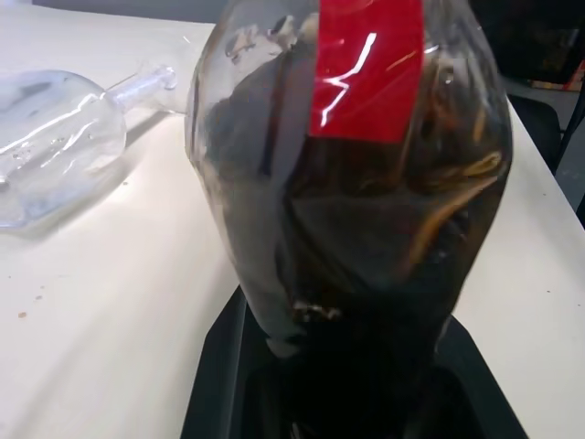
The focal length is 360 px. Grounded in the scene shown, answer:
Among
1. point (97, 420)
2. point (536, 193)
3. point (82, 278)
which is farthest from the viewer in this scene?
point (536, 193)

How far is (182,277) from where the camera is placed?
0.187 m

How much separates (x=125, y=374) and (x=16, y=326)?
6.2 centimetres

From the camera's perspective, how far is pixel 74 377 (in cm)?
14.6

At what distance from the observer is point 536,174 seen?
27.7cm

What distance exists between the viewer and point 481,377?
0.066 m

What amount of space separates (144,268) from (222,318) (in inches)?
5.32

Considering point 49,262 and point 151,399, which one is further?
point 49,262

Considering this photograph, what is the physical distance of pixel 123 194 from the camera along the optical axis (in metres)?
0.241

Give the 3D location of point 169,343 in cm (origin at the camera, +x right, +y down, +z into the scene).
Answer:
(-5.5, 5.5, 15.9)

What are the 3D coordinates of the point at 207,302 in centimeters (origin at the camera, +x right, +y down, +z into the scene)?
(-4.1, 4.0, 17.5)

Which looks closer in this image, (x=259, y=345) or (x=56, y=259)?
(x=259, y=345)

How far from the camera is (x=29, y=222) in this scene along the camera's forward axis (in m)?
0.213

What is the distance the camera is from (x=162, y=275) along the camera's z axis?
0.618 feet

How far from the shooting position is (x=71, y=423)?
13.3 cm

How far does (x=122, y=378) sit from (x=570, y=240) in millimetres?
259

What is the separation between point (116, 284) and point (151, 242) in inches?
1.27

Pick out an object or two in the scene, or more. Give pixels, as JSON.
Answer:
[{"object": "clear stemmed wine glass", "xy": [55, 147]}]
